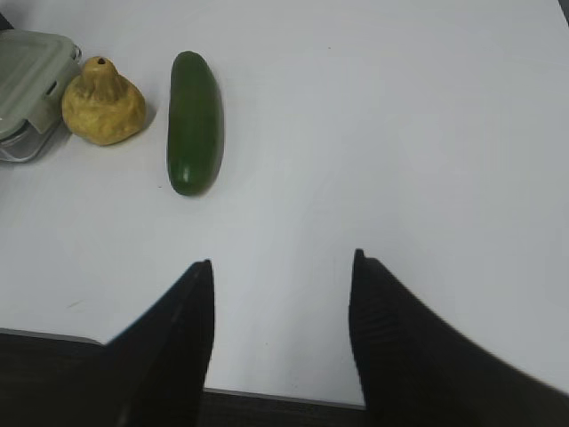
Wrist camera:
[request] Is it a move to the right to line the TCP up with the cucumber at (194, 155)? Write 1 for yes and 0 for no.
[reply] 0
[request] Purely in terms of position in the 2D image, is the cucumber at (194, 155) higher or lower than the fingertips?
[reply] higher
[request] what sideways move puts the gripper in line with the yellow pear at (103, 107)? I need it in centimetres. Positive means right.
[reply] -15.6
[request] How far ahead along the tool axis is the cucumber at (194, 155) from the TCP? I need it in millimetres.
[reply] 268
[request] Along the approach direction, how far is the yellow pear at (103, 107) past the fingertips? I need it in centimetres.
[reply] 30.0
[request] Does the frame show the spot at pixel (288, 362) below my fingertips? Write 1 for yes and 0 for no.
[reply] 1
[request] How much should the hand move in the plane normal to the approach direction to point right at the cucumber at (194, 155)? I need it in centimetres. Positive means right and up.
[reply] [-7.3, -5.2]
